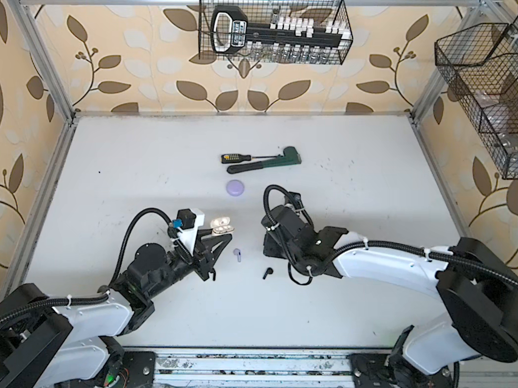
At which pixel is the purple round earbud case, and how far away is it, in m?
(235, 187), 1.040 m
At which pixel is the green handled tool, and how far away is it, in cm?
(241, 163), 109.1 cm
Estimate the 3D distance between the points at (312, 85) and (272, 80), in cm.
13.3
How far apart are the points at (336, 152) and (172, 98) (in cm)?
55.3
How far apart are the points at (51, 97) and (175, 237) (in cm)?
75.4
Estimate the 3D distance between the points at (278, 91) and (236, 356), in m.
0.77
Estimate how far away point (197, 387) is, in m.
0.74
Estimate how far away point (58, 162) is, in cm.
114.6
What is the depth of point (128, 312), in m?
0.62
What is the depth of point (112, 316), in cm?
58.0
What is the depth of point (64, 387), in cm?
73.6
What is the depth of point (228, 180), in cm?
105.9
